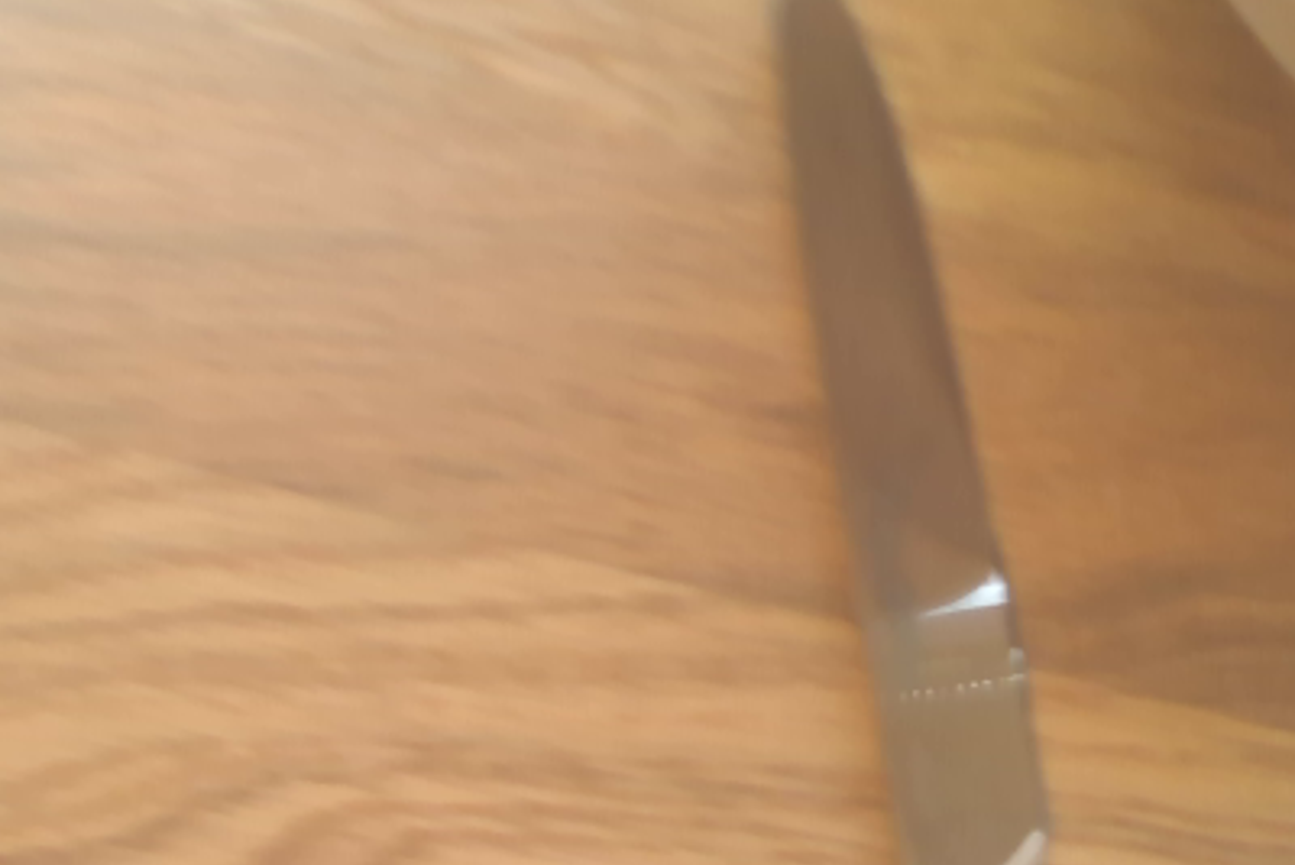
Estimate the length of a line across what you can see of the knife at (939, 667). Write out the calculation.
Physical size ≈ 1.7 cm
Endpoints: (871, 677), (1022, 657)
Size in the image = sqrt((1022 - 871)^2 + (677 - 657)^2) = 152 px
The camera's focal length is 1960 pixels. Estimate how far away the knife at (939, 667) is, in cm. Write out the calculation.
Distance from the camera = focal length * physical size / size in the image = 1960 * 1.7 / 152 = 21.9 cm
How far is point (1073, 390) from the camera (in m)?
0.227
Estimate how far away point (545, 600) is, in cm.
22.6
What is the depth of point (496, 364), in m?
0.227
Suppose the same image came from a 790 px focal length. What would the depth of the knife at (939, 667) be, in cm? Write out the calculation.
Distance from the camera = focal length * physical size / size in the image = 790 * 1.7 / 152 = 8.8 cm
